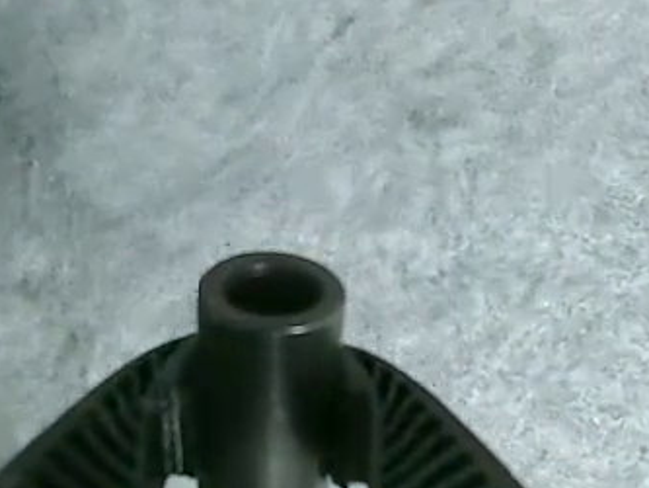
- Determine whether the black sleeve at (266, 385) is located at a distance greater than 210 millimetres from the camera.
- No
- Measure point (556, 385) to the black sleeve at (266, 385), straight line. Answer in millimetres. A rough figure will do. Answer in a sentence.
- Going straight from point (556, 385) to the black sleeve at (266, 385) covers 163 millimetres.
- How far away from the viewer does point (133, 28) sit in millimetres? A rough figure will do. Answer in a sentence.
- The camera is separated from point (133, 28) by 229 millimetres.
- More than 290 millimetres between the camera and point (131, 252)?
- No
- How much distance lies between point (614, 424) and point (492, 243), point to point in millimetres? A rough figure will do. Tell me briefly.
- Straight-line distance, point (614, 424) to point (492, 243): 61 millimetres.
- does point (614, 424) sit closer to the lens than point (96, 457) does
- No
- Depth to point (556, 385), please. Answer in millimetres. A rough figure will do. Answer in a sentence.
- From where the picture was taken, point (556, 385) is about 248 millimetres away.
